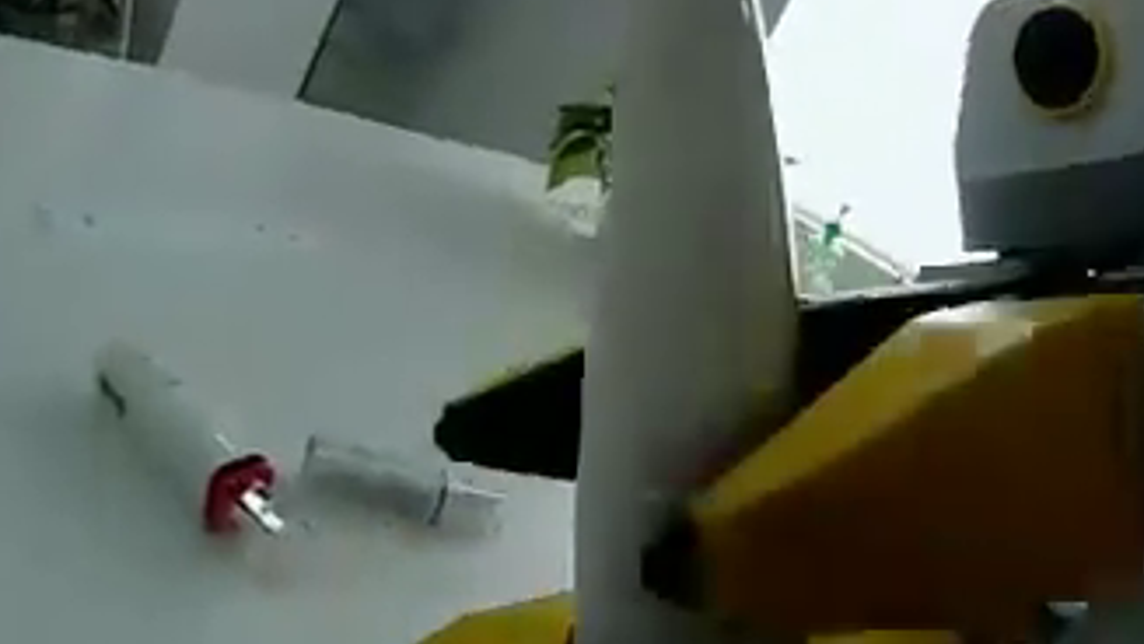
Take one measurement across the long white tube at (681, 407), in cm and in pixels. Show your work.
Real size ~ 2.1 cm
Edges: (584, 408), (783, 406)
Size in pixels = sqrt((783 - 584)**2 + (408 - 406)**2) = 199 px
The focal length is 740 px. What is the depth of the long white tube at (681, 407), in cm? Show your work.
Depth = focal length * real size / size in pixels = 740 * 2.1 / 199 = 7.8 cm
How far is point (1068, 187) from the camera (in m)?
0.14
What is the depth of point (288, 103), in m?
1.15
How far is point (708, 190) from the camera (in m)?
0.07
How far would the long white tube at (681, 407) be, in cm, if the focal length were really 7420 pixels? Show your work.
Depth = focal length * real size / size in pixels = 7420 * 2.1 / 199 = 78.3 cm
